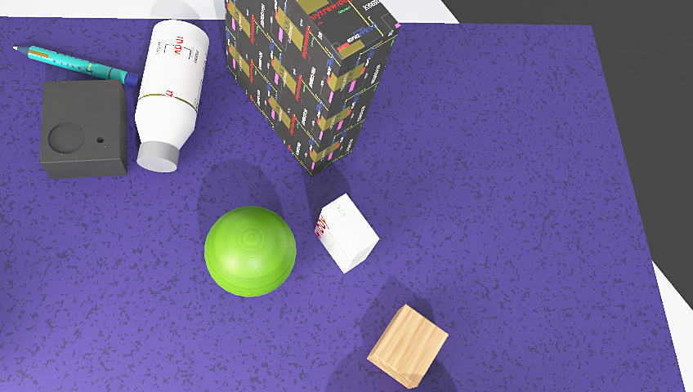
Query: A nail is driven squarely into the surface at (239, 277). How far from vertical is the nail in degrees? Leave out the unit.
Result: 51
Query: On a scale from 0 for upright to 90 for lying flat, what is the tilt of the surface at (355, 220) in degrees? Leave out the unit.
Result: 90
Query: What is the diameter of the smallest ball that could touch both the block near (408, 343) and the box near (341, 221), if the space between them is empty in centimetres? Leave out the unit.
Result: 4.8
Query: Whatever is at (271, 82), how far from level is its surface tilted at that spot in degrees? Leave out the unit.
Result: 90
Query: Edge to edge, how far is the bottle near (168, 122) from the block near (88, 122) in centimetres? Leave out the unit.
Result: 1.0
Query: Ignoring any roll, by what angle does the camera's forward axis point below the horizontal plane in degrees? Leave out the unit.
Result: 68
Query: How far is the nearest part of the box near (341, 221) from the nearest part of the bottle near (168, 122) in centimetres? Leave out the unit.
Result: 11.7
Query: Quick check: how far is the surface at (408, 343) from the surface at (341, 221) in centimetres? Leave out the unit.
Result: 10.3
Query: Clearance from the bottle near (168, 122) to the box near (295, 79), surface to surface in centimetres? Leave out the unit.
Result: 1.6
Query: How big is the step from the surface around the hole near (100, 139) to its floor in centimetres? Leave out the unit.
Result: 0.4
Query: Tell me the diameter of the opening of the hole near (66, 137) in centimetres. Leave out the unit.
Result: 2.6
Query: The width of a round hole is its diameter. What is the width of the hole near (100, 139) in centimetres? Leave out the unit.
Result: 0.5
